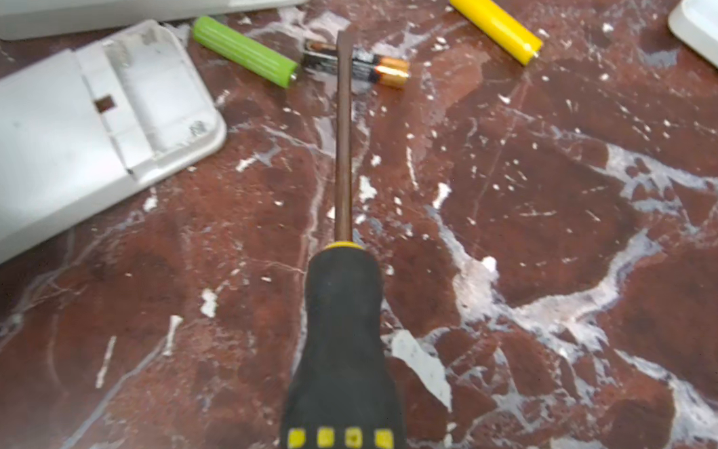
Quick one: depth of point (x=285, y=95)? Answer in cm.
~18.2 cm.
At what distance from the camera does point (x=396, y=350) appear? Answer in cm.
~15.5 cm.
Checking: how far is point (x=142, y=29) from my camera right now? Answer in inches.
~6.6 in.
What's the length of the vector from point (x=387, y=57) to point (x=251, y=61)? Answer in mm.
~53 mm.
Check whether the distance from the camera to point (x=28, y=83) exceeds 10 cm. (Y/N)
Y.
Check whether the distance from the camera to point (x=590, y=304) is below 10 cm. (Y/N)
N.
